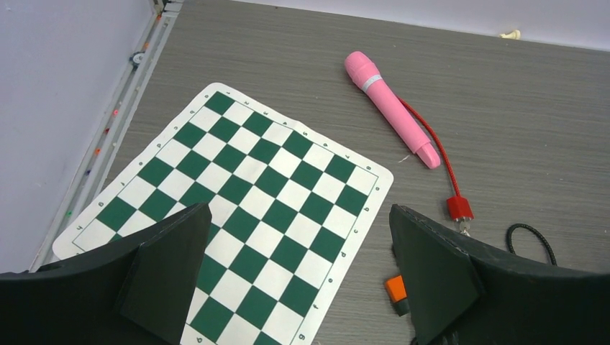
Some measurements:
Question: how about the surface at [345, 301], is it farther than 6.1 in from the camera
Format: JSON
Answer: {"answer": true}

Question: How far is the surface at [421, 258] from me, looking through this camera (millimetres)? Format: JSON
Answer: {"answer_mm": 110}

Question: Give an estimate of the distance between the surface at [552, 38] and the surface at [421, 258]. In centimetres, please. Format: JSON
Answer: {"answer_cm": 80.5}

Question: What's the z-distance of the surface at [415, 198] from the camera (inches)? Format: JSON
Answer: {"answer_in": 17.9}

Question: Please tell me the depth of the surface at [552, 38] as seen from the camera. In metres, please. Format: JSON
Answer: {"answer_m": 0.662}

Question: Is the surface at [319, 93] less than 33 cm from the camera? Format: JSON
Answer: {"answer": false}

